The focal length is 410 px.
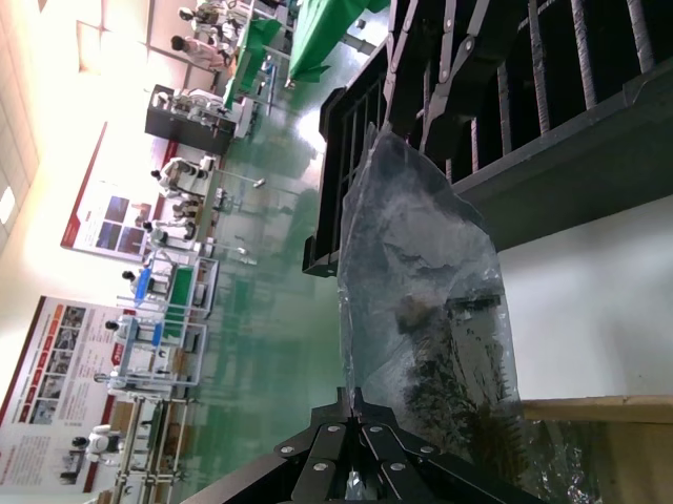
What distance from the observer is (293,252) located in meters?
3.707

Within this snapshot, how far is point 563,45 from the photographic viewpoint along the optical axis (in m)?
0.373

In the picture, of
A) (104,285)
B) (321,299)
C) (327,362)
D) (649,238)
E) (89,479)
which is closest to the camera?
(649,238)

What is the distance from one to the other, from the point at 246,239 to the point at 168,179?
1.242m

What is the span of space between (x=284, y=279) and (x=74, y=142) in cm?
617.1

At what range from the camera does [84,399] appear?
6.515m

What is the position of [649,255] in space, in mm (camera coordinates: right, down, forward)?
(280, 5, 362)

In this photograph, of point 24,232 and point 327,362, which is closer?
point 327,362

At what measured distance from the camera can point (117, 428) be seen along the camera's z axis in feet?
19.317

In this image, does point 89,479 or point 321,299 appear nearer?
point 321,299

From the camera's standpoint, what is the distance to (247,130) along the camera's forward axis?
6.818 m

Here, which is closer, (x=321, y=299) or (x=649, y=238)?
(x=649, y=238)

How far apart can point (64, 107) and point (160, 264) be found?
360.1 cm

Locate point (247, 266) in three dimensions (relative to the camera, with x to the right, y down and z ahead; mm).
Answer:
(-1078, 202, 5179)

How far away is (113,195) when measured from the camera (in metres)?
7.585

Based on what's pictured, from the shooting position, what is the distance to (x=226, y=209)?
741.8 cm

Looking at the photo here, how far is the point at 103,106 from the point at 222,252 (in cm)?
391.0

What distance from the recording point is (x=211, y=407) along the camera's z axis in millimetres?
5130

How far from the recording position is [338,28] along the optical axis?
1.687m

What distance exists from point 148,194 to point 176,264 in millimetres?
2042

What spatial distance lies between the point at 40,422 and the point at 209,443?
3.370 metres

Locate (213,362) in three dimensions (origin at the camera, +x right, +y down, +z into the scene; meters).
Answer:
(-1.633, 1.540, 5.617)

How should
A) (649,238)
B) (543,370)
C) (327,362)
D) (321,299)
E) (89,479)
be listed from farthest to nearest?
(89,479), (321,299), (327,362), (543,370), (649,238)
